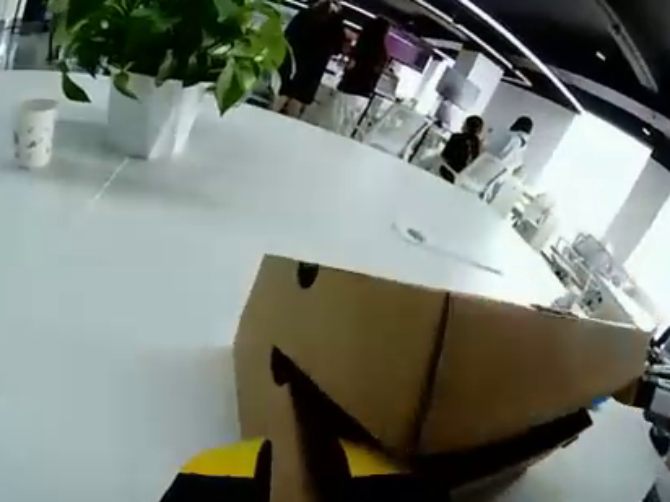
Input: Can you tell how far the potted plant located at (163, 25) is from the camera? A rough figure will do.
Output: 12 in
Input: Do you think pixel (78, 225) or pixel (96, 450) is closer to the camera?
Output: Pixel (96, 450)
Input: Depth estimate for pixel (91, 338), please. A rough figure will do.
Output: 8 in
